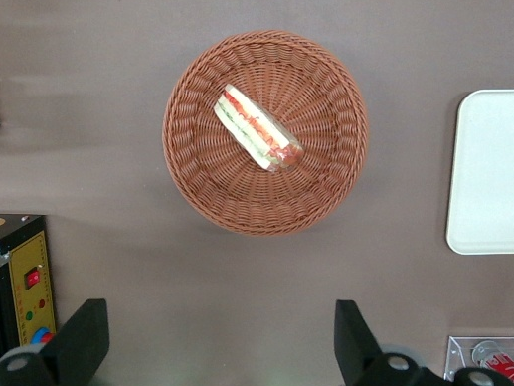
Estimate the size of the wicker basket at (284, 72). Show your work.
Real size ≈ 29.1 cm
Opposite edges: (163, 132), (367, 132)
Apparent size = 367 − 163 = 204 px
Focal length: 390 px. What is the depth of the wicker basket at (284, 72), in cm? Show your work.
Distance from the camera = focal length × real size / apparent size = 390 × 29.1 / 204 = 55.6 cm
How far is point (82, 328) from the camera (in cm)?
12.6
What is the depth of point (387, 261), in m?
0.649
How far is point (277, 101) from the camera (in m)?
0.572
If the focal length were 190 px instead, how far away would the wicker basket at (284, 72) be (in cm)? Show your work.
Distance from the camera = focal length × real size / apparent size = 190 × 29.1 / 204 = 27.1 cm
